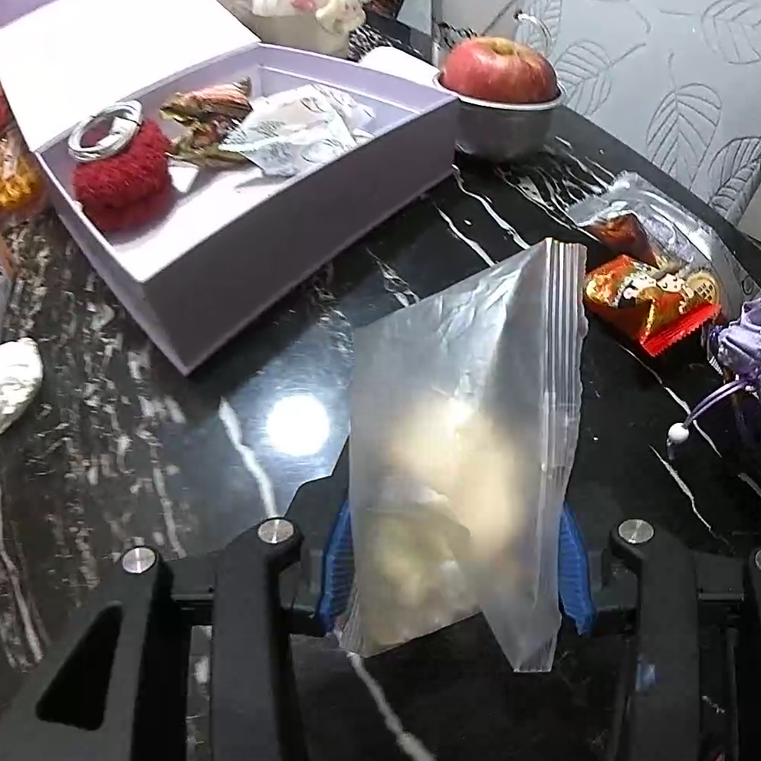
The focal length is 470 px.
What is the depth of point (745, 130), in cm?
37.9
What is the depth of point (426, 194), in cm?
29.5
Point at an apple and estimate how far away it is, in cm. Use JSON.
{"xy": [492, 68], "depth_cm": 26.9}
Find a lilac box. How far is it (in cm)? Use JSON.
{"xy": [130, 27], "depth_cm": 28.6}
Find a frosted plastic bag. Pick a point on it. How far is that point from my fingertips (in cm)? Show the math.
Where the fingertips would meet: at (449, 442), depth ~ 13.1 cm
Frosted plastic bag: at (467, 383), depth ~ 8.6 cm
Forward = object depth - fingertip depth = 8.6 - 13.1 = -4.5 cm
Right of the fingertips ~ 0.3 cm
Down from the fingertips ~ -2.3 cm
Total distance = sqrt(forward**2 + right**2 + down**2) = sqrt((-4.5)**2 + 0.3**2 + (-2.3)**2) = 5.1 cm
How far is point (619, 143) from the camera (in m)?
0.378
